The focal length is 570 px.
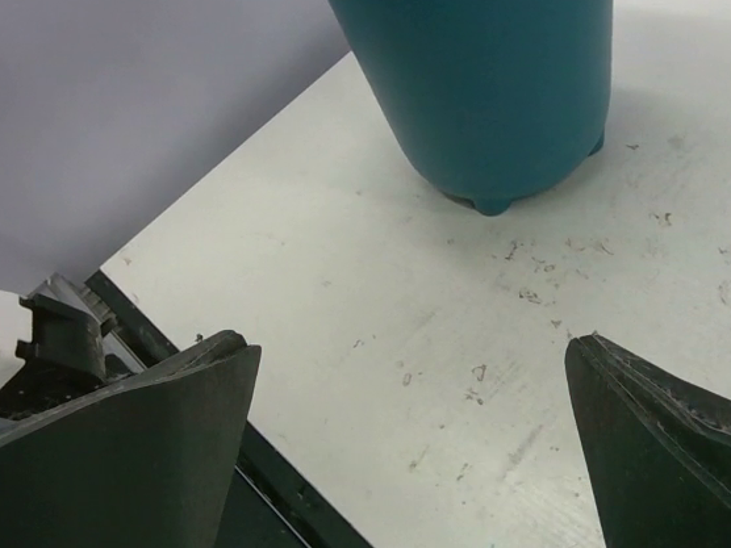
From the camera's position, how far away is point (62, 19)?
24.36 inches

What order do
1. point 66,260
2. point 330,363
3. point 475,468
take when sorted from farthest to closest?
point 66,260, point 330,363, point 475,468

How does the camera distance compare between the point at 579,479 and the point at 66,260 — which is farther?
the point at 66,260

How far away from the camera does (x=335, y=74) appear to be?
793 mm

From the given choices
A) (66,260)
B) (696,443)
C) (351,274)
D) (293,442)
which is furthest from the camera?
(66,260)

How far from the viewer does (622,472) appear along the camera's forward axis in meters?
0.107

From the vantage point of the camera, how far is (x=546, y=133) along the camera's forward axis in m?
0.448

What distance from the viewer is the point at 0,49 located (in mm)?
597

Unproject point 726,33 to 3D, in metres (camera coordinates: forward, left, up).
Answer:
(0.570, -0.386, 0.258)

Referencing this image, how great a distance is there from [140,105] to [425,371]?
48.9 cm

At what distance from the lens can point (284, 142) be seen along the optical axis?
73.5 cm

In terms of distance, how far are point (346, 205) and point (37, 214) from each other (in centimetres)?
35.9

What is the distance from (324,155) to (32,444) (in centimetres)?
63.3

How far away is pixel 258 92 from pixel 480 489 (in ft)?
2.026

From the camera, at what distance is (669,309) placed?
0.413 metres

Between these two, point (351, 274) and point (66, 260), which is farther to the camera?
point (66, 260)

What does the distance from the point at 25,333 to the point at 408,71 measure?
0.327 meters

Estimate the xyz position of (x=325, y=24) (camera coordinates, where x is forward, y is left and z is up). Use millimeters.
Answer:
(826, 56, 358)

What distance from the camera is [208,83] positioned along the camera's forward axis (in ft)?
2.460

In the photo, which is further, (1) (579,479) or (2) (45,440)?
(1) (579,479)

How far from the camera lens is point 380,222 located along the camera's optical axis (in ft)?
1.919

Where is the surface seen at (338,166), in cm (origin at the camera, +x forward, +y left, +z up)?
(66.5, 2.9, 12.4)

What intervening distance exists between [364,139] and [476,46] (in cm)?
30.7
